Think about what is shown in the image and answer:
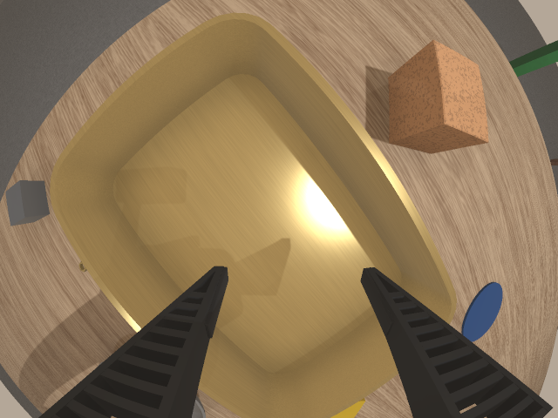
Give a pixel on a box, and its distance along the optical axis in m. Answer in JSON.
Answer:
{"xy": [437, 102], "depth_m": 0.122}

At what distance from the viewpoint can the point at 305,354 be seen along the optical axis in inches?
7.82

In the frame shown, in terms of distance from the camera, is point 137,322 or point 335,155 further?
point 335,155

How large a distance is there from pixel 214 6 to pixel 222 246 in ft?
0.78

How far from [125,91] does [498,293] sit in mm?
457

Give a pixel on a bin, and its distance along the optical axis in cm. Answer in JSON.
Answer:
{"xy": [255, 206], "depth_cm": 18.5}

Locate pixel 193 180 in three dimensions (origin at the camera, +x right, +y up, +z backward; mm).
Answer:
(-69, 23, -180)

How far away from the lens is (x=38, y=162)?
0.542 ft

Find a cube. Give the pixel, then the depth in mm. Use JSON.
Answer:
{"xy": [27, 202], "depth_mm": 139}

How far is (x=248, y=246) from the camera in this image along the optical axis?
0.613 feet

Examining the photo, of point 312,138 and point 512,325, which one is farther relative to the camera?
point 512,325

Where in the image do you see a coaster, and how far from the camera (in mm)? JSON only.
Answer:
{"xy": [482, 312], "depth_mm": 217}

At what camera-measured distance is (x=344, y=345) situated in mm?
189

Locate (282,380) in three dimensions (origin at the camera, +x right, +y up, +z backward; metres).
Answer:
(0.003, -0.168, -0.189)

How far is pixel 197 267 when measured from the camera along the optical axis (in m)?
0.18

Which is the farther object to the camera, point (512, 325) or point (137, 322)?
point (512, 325)

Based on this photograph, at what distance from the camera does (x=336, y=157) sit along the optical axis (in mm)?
163

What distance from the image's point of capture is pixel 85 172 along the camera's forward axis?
13.1 centimetres

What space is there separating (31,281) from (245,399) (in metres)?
0.30

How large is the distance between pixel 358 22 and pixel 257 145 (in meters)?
0.18

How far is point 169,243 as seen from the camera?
7.16 inches
